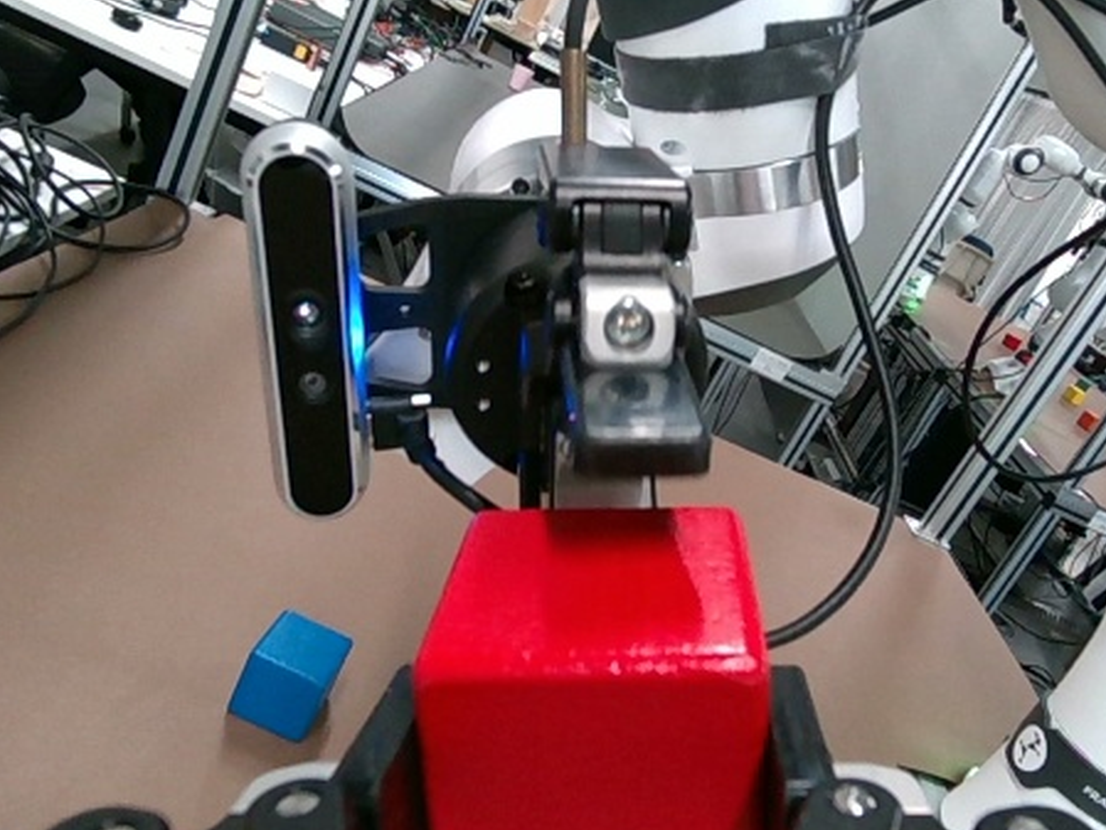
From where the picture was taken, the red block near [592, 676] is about 13.1 centimetres away.
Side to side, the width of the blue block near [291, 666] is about 5.2 centimetres.
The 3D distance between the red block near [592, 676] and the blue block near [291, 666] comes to 51.7 centimetres.
